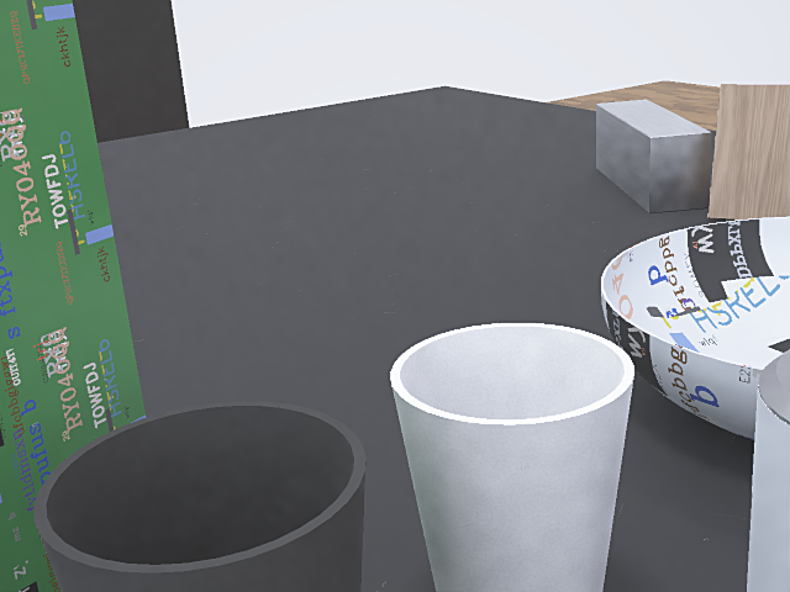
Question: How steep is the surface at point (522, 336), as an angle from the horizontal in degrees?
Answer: 83

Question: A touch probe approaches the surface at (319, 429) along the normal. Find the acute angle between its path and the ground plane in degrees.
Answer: 7

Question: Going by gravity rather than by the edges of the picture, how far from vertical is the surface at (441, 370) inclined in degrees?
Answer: 7

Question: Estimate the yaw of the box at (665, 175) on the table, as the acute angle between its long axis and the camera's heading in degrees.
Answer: 2

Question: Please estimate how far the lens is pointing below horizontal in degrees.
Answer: 20

